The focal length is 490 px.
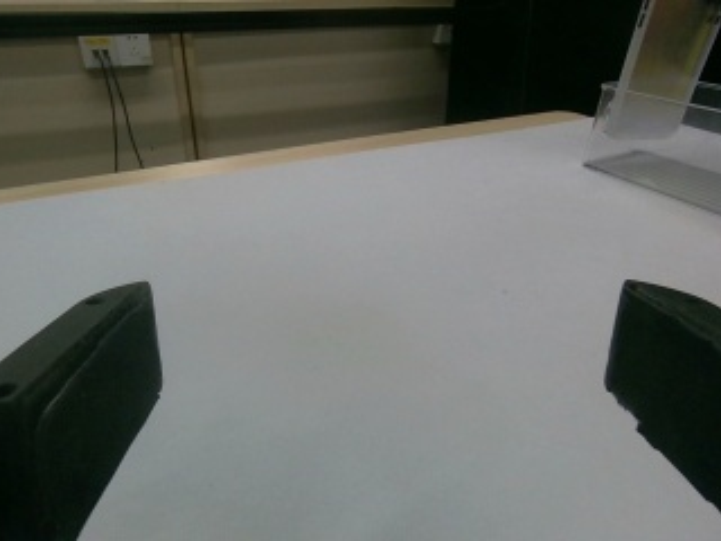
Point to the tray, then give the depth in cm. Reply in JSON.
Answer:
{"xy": [713, 145], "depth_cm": 37.4}

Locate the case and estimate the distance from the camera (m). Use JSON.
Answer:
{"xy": [672, 57], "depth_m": 0.428}

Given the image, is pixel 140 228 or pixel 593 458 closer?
pixel 593 458

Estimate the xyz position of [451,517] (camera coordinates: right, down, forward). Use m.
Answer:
(0.031, 0.085, 0.170)

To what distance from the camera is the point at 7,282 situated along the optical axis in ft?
0.87

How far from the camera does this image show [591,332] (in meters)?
0.26

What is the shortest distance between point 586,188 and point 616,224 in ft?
0.22

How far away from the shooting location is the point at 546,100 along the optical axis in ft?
4.60

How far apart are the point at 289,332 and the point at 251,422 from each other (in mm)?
58

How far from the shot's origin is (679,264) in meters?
0.32

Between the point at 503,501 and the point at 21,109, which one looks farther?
the point at 21,109

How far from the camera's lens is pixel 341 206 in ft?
1.21

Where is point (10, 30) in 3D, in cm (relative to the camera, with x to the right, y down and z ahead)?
(-79.2, -54.3, 105.4)

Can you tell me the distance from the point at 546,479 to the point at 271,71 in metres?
1.53

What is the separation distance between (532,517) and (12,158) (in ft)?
4.78

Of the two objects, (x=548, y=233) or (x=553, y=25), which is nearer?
(x=548, y=233)

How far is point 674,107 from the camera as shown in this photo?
15.32 inches

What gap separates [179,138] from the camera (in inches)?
56.30

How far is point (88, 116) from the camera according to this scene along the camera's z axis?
4.149 feet
